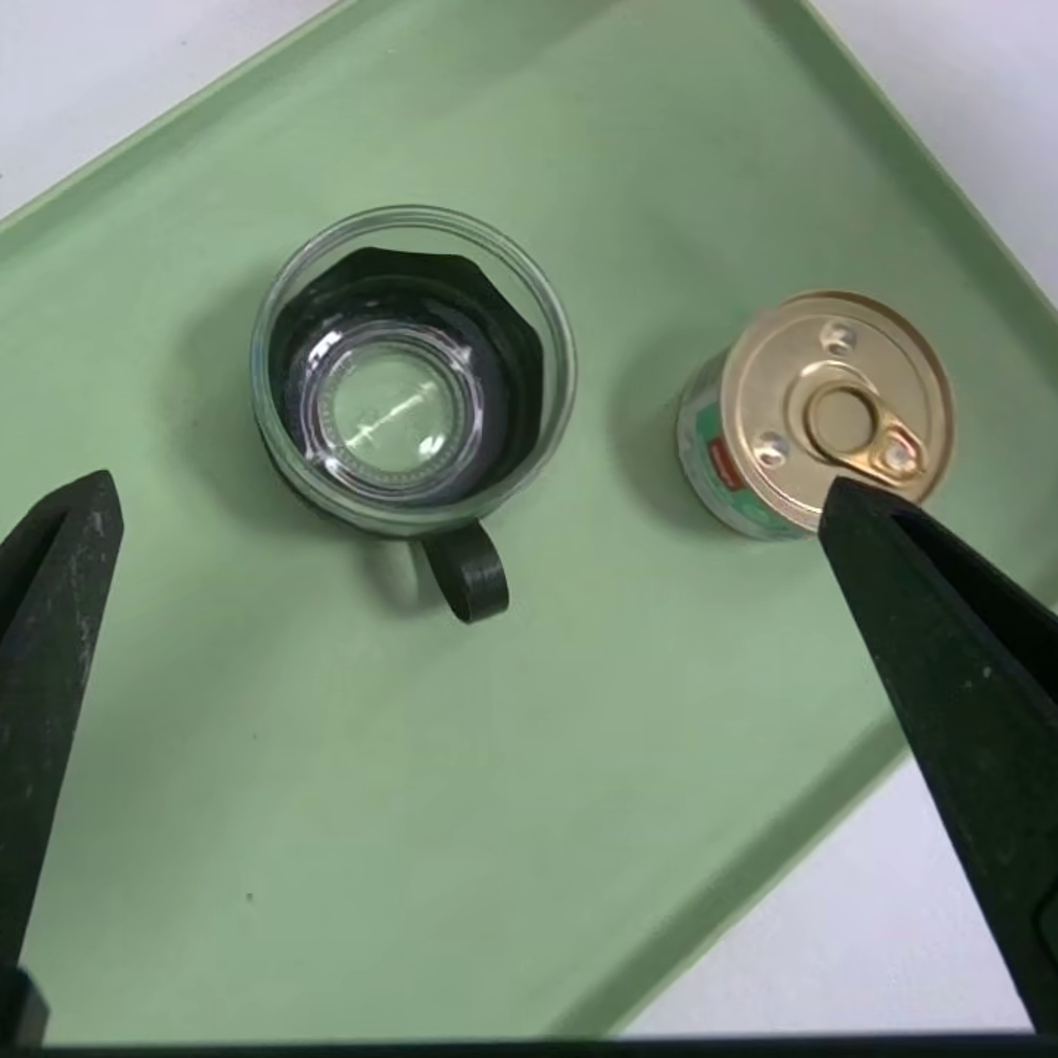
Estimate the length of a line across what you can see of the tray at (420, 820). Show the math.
Actual span ~ 27.3 cm
Opposite edges: (74, 177), (677, 966)
Span in the image = sqrt((677 - 74)**2 + (966 - 177)**2) = 993 px
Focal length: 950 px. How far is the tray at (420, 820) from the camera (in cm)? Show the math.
Distance = focal length * actual span / span in the image = 950 * 27.3 / 993 = 26.1 cm
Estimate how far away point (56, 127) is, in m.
0.271
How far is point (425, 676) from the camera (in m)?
0.261
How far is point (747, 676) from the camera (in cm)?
27.2
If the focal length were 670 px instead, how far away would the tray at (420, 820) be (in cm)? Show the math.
Distance = focal length * actual span / span in the image = 670 * 27.3 / 993 = 18.4 cm
